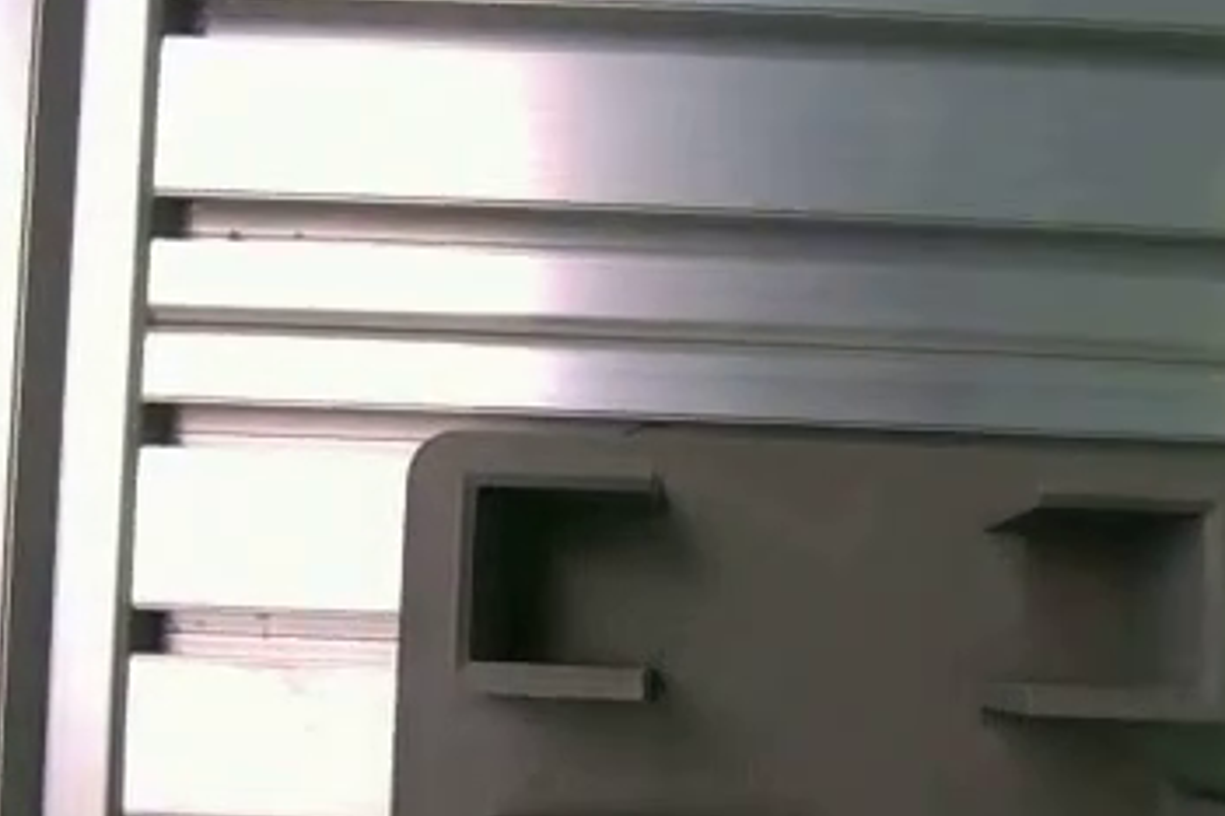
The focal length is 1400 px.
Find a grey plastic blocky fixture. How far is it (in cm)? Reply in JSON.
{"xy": [1128, 572], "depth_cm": 25.5}
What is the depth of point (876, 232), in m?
0.268
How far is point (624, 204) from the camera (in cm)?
26.7
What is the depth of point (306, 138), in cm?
26.9
